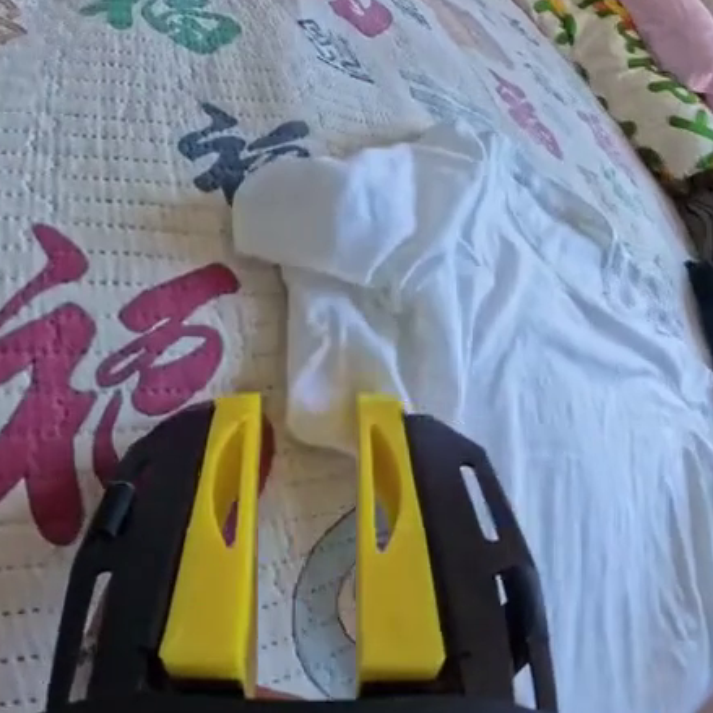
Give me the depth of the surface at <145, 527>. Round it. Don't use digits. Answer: three inches
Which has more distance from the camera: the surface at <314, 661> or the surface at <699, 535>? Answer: the surface at <699, 535>
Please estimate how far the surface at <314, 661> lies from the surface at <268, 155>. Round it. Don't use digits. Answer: nine inches
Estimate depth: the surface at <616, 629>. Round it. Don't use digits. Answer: ten inches
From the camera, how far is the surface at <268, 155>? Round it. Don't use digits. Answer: nine inches
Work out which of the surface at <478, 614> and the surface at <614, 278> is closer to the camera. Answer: the surface at <478, 614>
